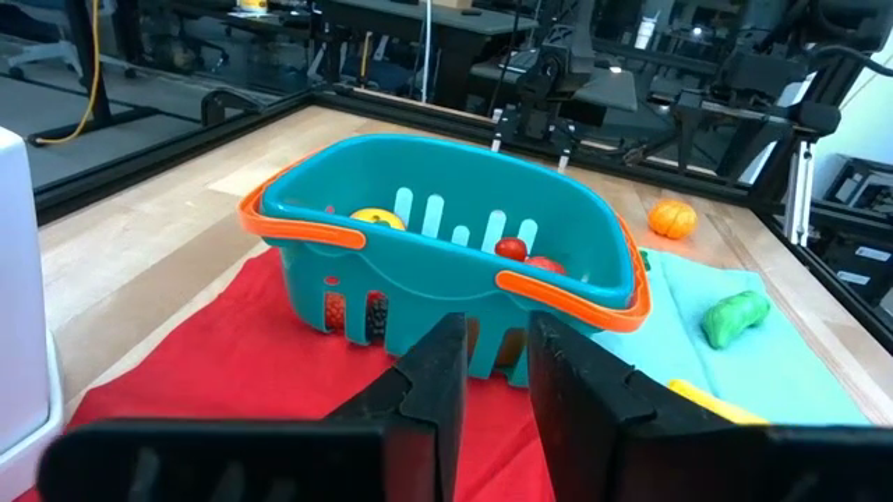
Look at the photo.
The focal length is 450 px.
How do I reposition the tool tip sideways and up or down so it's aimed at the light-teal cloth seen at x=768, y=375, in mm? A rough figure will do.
Slide 236 mm to the right and 151 mm down.
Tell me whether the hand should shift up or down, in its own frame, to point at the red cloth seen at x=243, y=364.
In gripper coordinates, the vertical direction toward the red cloth seen at x=243, y=364 is down.
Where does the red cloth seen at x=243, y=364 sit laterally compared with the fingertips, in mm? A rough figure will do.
133 mm to the left, roughly.
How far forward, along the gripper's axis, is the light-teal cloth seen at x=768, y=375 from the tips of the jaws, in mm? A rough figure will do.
Close to 200 mm.
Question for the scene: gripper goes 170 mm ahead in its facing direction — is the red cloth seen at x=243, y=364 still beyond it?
No.
